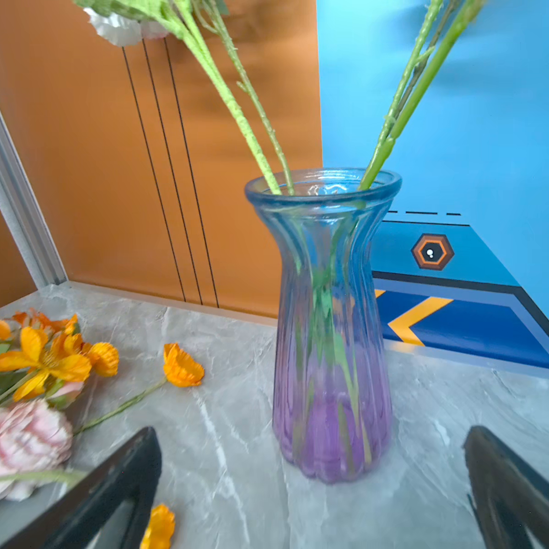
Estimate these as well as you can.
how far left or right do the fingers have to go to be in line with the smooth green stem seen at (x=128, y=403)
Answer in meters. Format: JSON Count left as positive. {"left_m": 0.195}
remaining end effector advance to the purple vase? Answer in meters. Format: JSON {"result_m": 0.104}
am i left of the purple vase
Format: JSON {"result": true}
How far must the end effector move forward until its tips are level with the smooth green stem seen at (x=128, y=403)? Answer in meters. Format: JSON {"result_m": 0.175}
